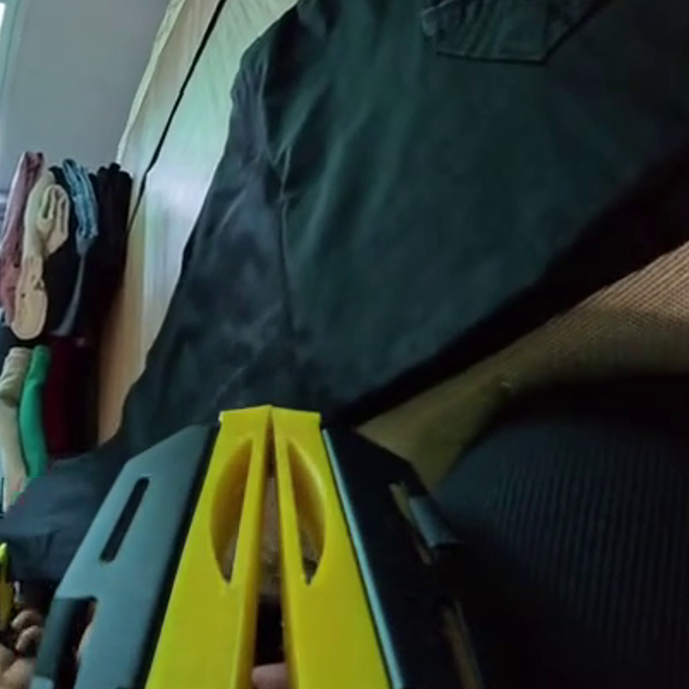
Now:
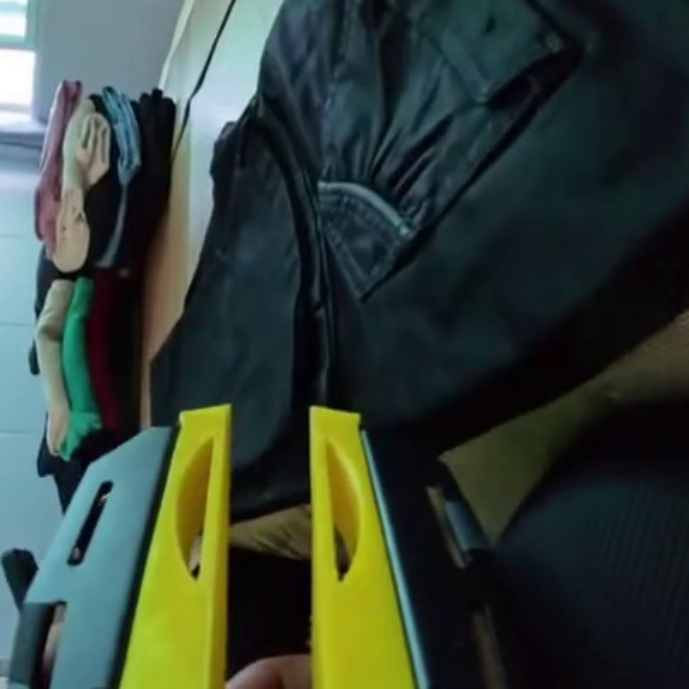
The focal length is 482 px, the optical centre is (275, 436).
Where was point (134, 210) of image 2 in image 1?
[91, 280]
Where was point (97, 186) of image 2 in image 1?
[55, 255]
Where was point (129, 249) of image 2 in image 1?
[86, 319]
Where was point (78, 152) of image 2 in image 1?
[38, 221]
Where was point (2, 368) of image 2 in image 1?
out of view
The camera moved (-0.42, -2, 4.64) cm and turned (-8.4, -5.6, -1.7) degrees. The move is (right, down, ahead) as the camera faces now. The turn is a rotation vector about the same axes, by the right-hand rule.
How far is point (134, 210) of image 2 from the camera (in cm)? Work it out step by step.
Same point in image 1: (91, 280)
Lens distortion: too large to triangulate
Depth ≈ 102.8 cm
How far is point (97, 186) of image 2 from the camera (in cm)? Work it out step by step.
Same point in image 1: (55, 255)
Lens distortion: too large to triangulate
Depth ≈ 95.1 cm
